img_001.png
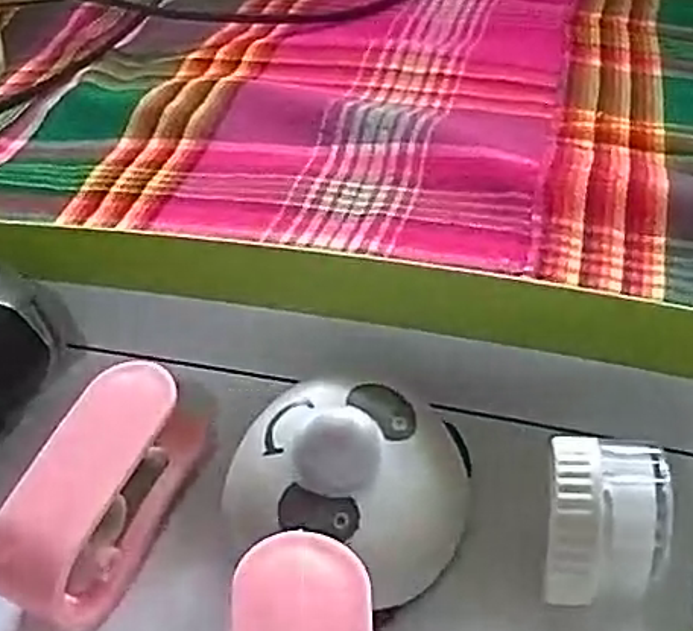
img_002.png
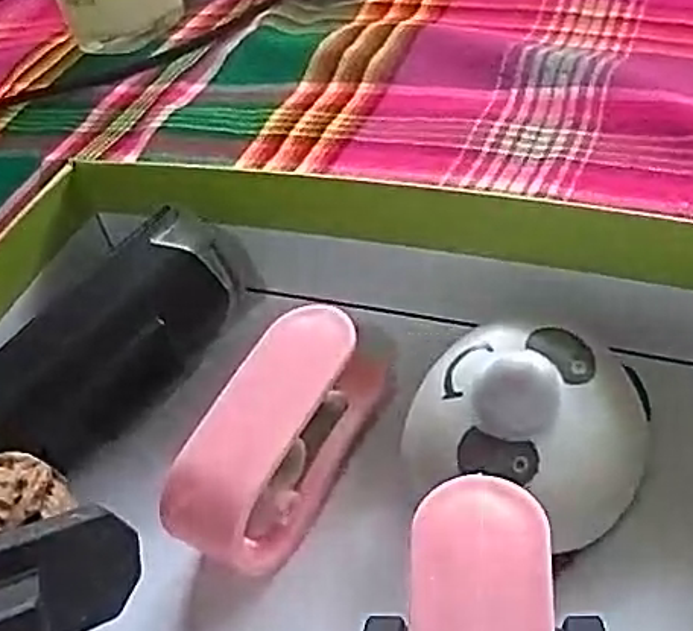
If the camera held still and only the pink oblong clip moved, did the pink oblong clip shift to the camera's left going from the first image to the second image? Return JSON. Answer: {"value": "no"}
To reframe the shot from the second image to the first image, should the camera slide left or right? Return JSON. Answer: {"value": "right"}
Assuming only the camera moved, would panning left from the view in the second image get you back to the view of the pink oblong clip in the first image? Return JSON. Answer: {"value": "no"}
